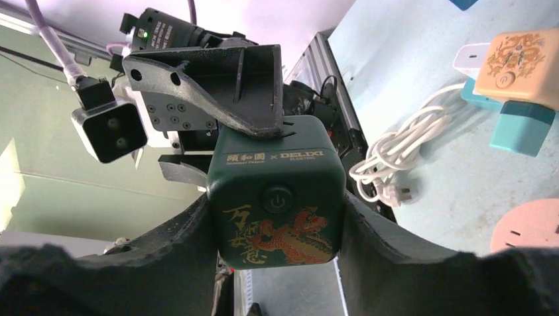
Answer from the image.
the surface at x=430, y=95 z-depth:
39cm
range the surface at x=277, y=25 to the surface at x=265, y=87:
67cm
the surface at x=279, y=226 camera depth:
12cm
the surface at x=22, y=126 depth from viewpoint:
121cm
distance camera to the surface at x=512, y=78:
24cm
